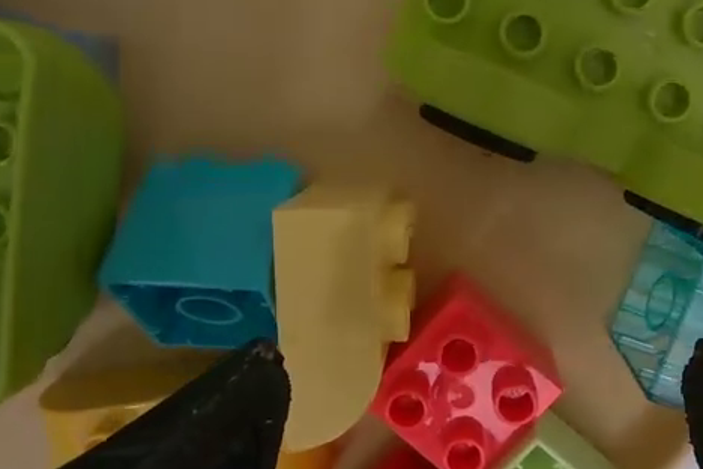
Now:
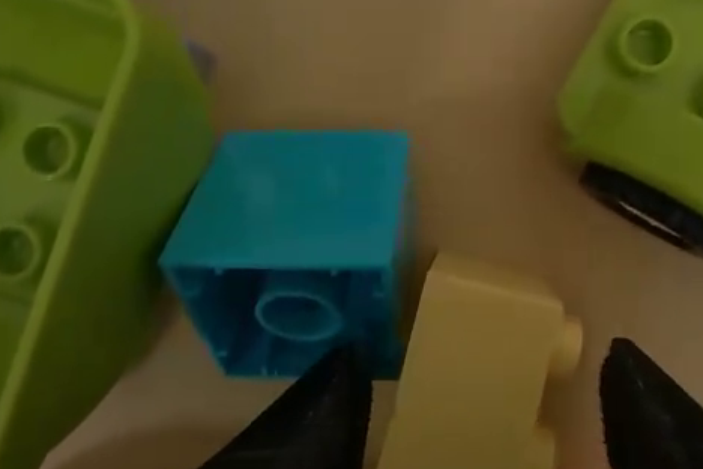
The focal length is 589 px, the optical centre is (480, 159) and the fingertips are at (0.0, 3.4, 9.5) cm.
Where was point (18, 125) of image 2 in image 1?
out of view
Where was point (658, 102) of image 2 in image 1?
[459, 47]
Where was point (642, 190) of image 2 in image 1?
[454, 120]
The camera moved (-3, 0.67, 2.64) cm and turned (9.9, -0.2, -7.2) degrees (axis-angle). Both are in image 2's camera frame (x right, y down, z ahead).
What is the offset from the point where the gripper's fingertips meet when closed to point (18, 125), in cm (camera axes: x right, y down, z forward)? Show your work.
Match in image 1: out of view, so can't triangulate
Depth: about 9.4 cm
Right of the camera = (x - centre x) * depth / focal length = (18 - 480) * 9.4 / 589 = -7.4 cm
Down from the camera = (y - centre y) * depth / focal length = (125 - 159) * 9.4 / 589 = -0.5 cm
Offset = (right, down, depth) - fingertips = (-7.4, -0.5, 9.4) - (0.0, 3.4, 9.5) = (-7.4, -3.9, -0.1) cm
Between the fingers? no
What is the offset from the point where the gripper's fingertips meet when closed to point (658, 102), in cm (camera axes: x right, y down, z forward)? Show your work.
Match in image 1: (459, 47)
Lens distortion: small
Corrected for the turn = (459, 47) rotated by (-9.9, 0.2, 7.2) degrees = (469, 148)
Disparity in x = 469 - 658 = -189 px
Pixels from centre = 469 - 480 = -11 px
Depth = (focal length * move right - pixels from centre * move ahead) / disparity = (589 * (-3) - (-11) * 2.64) / (-189) = (-1767 - (-29.04)) / (-189) = -1737.96 / (-189) = 9.2 cm
Right of the camera = (x - centre x) * depth / focal length = (658 - 480) * 9.2 / 589 = 2.8 cm
Down from the camera = (y - centre y) * depth / focal length = (102 - 159) * 9.2 / 589 = -0.9 cm
Offset = (right, down, depth) - fingertips = (2.8, -0.9, 9.2) - (0.0, 3.4, 9.5) = (2.8, -4.3, -0.3) cm
Between the fingers? no
